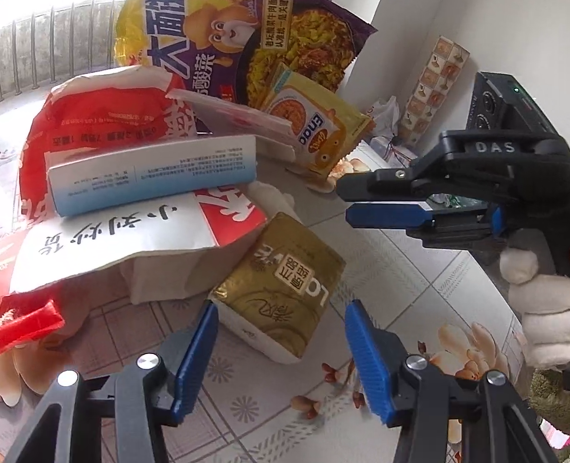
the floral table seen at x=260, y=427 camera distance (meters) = 0.12
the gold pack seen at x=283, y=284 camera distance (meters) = 0.14
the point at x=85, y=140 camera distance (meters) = 0.16
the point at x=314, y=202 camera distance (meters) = 0.25
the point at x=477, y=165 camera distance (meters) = 0.10
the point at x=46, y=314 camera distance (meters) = 0.08
